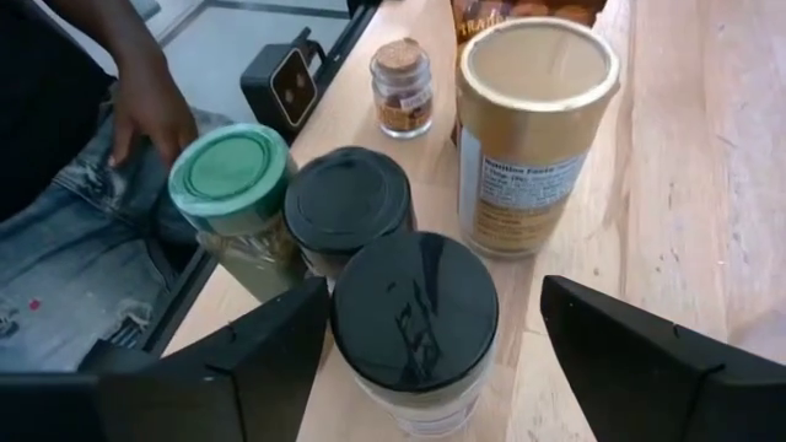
Would a robot that picked up the small cork-stoppered saffron jar at 399,60 and carried it to the tan cardboard canister at 538,65 need to move it farther from the camera or closer to the camera?
Answer: closer
The small cork-stoppered saffron jar at 399,60 is the destination. Which way should the tan cardboard canister at 538,65 be pushed: left or right?
Answer: left
Does the black-lidded jar at 348,201 have to be shifted right or left in the frame to come in line with the gripper?
Answer: right
